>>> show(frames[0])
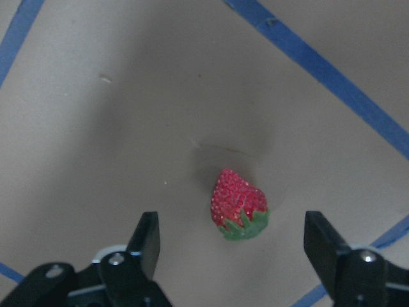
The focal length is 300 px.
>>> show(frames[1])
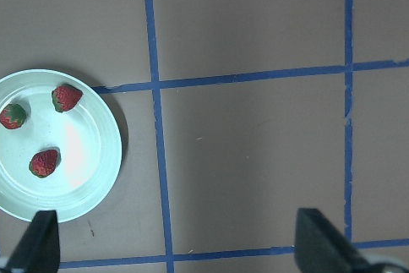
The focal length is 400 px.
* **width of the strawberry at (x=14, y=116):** 31 mm
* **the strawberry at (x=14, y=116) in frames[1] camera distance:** 478 mm
